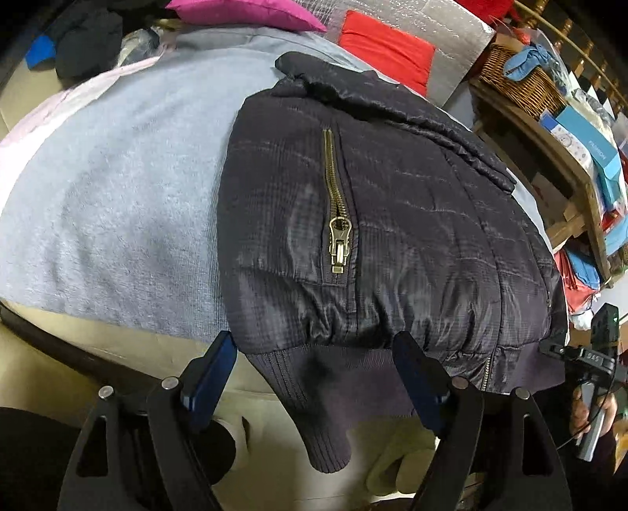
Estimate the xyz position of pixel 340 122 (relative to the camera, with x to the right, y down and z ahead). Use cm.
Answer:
(2.7, -14.9, 20.9)

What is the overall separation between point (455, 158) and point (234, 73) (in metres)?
0.348

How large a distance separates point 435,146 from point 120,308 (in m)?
0.370

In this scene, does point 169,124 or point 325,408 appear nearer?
point 325,408

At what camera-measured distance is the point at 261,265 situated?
0.363 ft

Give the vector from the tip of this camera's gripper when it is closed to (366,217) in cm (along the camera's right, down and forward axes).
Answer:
(3.2, -6.6, 0.7)

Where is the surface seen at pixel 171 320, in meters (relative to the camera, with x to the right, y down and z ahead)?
(-0.078, 0.027, 0.114)

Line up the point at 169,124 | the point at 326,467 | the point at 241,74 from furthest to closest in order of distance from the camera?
the point at 241,74, the point at 169,124, the point at 326,467

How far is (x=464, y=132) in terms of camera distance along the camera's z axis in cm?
28.4

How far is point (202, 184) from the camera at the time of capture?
0.465ft

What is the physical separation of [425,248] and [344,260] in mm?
62

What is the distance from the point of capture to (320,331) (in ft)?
0.370

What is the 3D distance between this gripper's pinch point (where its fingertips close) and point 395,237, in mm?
74

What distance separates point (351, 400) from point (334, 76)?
340 mm

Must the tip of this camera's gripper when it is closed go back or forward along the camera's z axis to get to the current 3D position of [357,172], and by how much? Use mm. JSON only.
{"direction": "forward", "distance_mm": 32}

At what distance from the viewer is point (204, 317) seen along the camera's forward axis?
0.120 m

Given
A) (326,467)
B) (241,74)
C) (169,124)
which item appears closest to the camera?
(326,467)

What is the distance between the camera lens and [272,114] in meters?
0.164

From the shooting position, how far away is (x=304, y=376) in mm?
113

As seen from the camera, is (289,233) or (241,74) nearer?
(289,233)

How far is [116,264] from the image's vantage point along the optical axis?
0.107 metres

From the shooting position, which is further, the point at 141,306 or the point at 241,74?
the point at 241,74

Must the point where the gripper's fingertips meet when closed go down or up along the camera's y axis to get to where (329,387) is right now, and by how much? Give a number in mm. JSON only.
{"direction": "down", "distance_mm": 26}

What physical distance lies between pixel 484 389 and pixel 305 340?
7.47 inches

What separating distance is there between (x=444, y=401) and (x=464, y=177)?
290 mm

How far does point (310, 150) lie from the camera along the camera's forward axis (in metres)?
0.156

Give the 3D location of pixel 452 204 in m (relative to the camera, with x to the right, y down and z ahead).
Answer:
(0.129, -0.060, 0.190)
